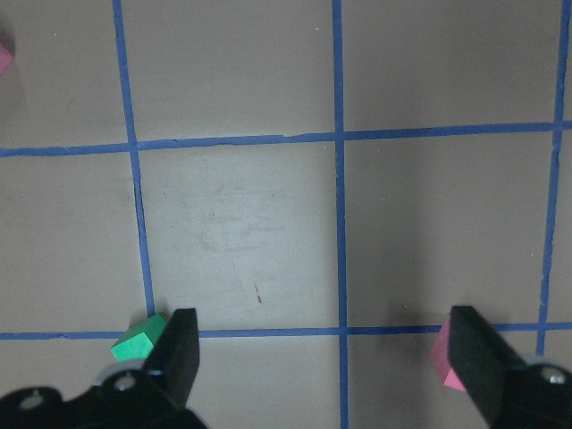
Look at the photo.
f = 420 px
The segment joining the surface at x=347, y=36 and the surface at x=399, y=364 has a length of 16 inches.
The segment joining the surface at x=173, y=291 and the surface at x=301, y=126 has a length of 10 inches.
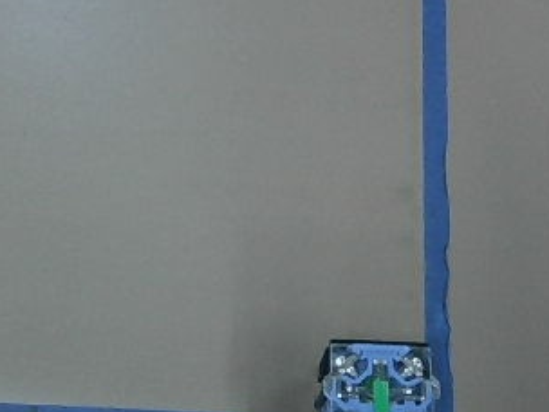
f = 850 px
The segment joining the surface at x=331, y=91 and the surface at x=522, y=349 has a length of 5 inches.
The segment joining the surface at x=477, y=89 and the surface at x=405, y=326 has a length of 4 inches.
